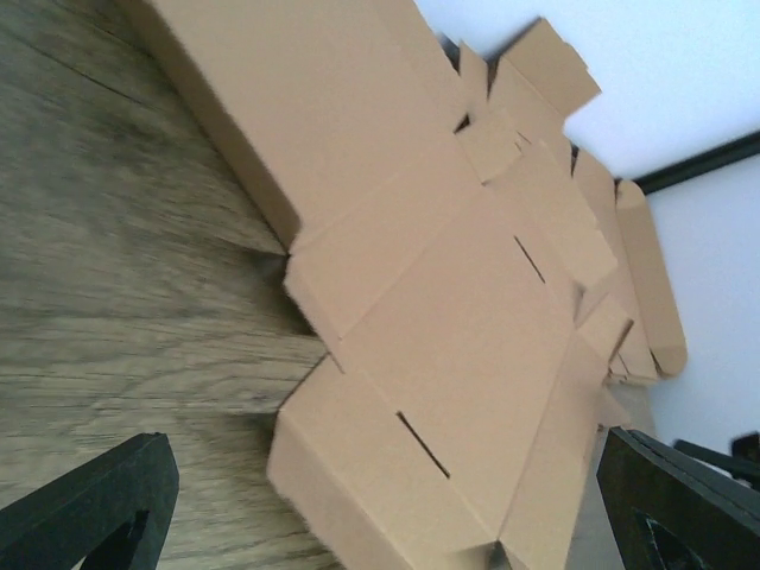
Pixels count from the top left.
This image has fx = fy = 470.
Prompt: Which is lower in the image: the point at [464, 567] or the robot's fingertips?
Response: The point at [464, 567]

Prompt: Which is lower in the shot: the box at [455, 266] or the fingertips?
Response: The fingertips

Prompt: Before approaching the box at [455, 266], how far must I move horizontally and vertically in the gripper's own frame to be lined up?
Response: 2.3 inches right, then 2.9 inches down

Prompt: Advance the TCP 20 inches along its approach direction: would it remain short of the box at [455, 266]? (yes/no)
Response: No

